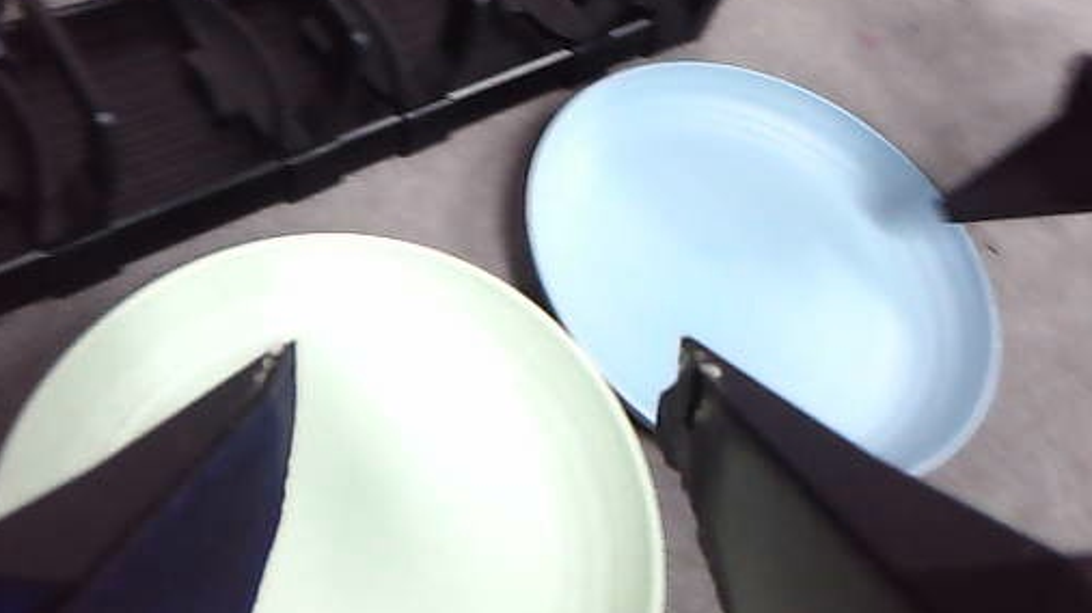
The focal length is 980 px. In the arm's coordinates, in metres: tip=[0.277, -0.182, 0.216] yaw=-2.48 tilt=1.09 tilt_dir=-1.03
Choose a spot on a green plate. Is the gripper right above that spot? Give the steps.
Green plate: pixel (430, 454)
Going straight down, the gripper lands: below the image
Error right in the image ≈ 0.023 m
Error up in the image ≈ 0.081 m
Image right, in the arm's axes = (cos(yaw), sin(yaw)) = (cos(-2.48), sin(-2.48)) = (-0.789, -0.614)
Image up, in the arm's axes = (-sin(yaw), cos(yaw)) = (0.614, -0.789)
Move = error right × image right + error up × image up = 0.023 × (-0.789, -0.614) + 0.081 × (0.614, -0.789) = (0.032, -0.078) m
New position = tip + move = (0.277, -0.182) + (0.032, -0.078) = (0.309, -0.260) m
Length of the move = √(0.032² + (-0.078)²) = 0.084 m
Lined up (within 0.02 m)? 0.084 ≥ 0.02, so no
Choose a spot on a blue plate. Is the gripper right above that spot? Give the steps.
Blue plate: pixel (762, 251)
Going straight down, the gripper lands: below the image
Error right in the image ≈ 0.165 m
Error up in the image ≈ 0.187 m
Image right, in the arm's axes = (cos(yaw), sin(yaw)) = (cos(-2.48), sin(-2.48)) = (-0.789, -0.614)
Image up, in the arm's axes = (-sin(yaw), cos(yaw)) = (0.614, -0.789)
Move = error right × image right + error up × image up = 0.165 × (-0.789, -0.614) + 0.187 × (0.614, -0.789) = (-0.015, -0.249) m
New position = tip + move = (0.277, -0.182) + (-0.015, -0.249) = (0.262, -0.431) m
Length of the move = √((-0.015)² + (-0.249)²) = 0.249 m
Lined up (within 0.02 m)? 0.249 ≥ 0.02, so no
